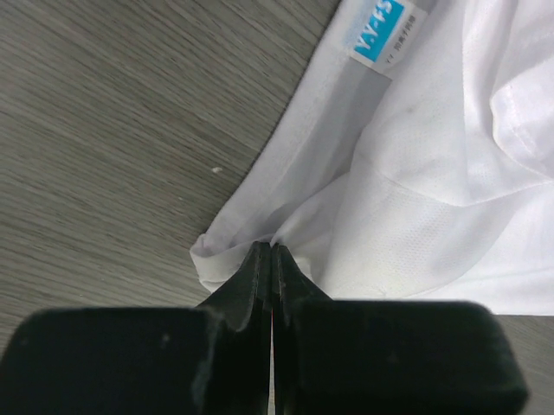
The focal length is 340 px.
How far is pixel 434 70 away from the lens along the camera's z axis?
4.59 inches

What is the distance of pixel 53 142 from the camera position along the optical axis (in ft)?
0.38

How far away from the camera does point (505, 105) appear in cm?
14.4

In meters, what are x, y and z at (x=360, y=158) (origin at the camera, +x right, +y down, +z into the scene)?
(0.032, -0.020, 0.132)

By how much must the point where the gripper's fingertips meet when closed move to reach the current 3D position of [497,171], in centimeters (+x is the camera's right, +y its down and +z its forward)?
(10.7, -3.6, 1.0)

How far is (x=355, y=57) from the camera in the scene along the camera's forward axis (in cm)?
12.7

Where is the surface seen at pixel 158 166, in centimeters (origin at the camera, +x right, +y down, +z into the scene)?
(-4.5, -1.6, 12.9)

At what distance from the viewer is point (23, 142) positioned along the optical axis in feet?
0.37

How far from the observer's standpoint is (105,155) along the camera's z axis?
12.2cm

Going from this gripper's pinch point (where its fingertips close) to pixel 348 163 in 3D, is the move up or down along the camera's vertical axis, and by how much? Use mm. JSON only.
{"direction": "up", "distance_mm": 38}

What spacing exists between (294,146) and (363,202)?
0.04 metres

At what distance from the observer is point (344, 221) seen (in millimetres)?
141

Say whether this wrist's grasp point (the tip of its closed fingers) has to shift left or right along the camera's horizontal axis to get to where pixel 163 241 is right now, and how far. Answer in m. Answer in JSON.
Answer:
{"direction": "left", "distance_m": 0.045}

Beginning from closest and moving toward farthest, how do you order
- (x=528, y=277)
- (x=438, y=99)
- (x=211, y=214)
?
(x=438, y=99) → (x=211, y=214) → (x=528, y=277)

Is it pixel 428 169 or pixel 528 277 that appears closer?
pixel 428 169

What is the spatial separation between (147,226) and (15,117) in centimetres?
5.7

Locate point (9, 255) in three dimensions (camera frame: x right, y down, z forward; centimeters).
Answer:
(-10.2, 1.8, 12.8)

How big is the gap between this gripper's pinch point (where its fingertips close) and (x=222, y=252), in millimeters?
21

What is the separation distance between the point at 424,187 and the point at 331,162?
0.04 m

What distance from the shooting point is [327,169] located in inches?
5.71

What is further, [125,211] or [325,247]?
[325,247]

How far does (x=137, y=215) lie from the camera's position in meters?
0.14

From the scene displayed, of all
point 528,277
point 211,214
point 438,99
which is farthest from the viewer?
point 528,277

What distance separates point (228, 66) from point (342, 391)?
4.54 inches

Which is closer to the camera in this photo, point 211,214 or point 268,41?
point 268,41

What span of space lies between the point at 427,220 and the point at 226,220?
0.08 meters

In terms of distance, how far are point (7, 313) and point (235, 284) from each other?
111 millimetres
